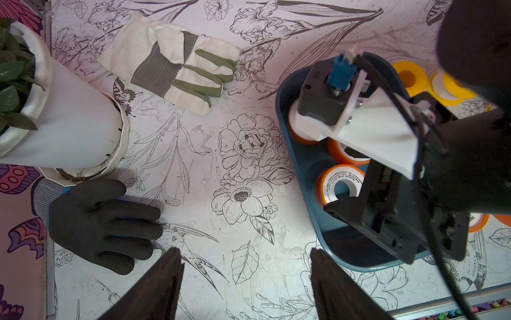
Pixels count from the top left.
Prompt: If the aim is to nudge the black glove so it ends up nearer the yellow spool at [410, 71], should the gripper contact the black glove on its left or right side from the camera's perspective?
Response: Left

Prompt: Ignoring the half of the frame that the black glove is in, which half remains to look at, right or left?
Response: Right

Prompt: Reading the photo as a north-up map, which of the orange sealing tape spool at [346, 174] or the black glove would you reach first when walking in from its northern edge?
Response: The orange sealing tape spool

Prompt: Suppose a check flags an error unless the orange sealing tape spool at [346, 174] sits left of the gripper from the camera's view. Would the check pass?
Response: No

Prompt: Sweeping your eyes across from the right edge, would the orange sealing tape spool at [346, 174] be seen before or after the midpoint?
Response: Before

